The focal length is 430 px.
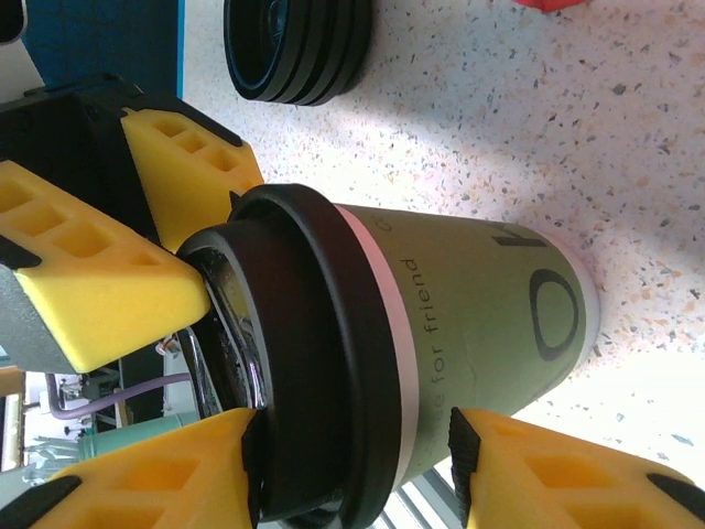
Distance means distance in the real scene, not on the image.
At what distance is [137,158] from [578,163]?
15.3 centimetres

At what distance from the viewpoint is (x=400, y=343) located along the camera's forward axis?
85mm

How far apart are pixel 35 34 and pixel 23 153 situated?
1.810 ft

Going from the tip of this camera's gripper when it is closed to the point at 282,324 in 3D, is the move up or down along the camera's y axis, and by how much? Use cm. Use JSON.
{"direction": "up", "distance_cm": 2.4}

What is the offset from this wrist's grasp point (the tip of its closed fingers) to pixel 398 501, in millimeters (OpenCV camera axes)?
(25, 104, 162)

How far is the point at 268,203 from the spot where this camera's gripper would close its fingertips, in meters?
0.055

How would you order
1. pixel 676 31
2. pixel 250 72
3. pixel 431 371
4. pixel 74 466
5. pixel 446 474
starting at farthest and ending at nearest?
pixel 250 72 > pixel 446 474 > pixel 676 31 > pixel 431 371 > pixel 74 466

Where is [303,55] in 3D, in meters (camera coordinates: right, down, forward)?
(-0.025, -0.106, 0.214)

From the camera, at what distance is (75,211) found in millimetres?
107

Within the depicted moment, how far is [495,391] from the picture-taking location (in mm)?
108

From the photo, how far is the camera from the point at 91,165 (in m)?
0.156

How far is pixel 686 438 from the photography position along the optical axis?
130 mm

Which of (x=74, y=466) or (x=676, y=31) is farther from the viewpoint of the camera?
(x=676, y=31)

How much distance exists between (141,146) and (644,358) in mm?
178

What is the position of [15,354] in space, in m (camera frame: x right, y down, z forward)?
(-0.093, 0.024, 0.118)

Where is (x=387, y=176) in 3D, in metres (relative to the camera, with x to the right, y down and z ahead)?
(0.018, -0.050, 0.236)

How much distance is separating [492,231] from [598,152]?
48 mm

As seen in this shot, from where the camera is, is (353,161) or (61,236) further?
(353,161)

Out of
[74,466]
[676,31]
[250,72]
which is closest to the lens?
[74,466]

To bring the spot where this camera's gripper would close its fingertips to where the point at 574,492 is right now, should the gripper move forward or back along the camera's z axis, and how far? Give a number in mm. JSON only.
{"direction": "back", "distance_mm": 34}

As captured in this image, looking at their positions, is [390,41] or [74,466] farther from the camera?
[390,41]

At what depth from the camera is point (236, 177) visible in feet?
0.454

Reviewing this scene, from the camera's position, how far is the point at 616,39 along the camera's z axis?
136 millimetres

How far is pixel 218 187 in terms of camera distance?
13.6cm

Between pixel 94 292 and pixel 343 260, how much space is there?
0.060m

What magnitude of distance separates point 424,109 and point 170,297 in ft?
0.505

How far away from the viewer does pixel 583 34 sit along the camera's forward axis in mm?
144
